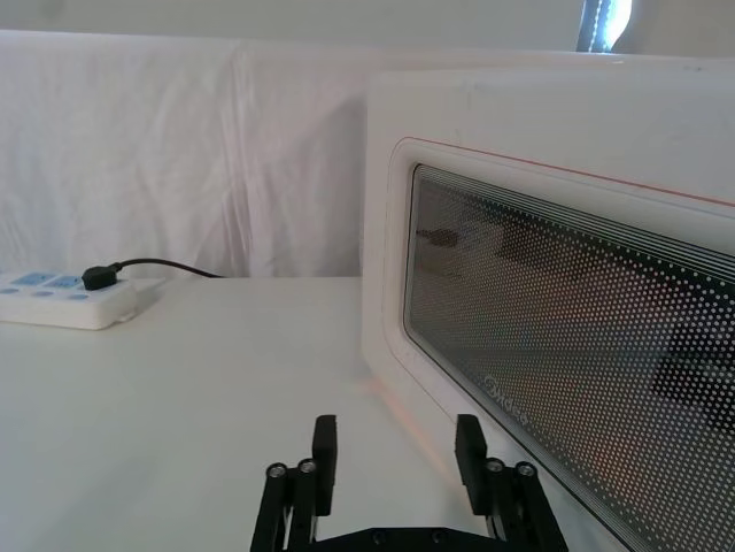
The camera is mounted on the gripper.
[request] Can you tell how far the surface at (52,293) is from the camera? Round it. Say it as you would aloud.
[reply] forty-eight centimetres
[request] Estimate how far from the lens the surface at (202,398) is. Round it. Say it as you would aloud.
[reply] thirty-eight centimetres
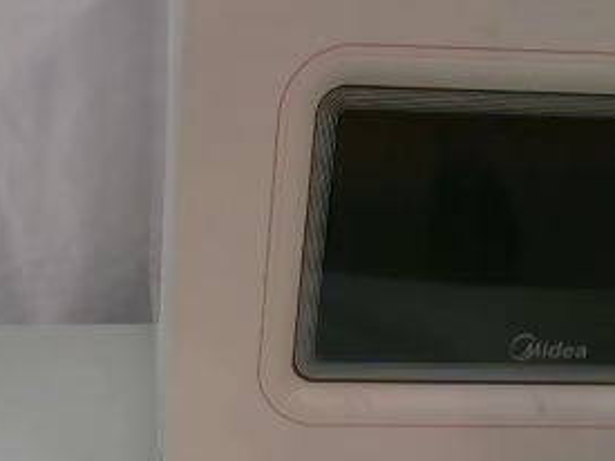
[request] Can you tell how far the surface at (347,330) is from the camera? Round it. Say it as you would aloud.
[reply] thirty-eight centimetres
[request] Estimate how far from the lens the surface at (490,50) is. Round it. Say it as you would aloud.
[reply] thirty-five centimetres
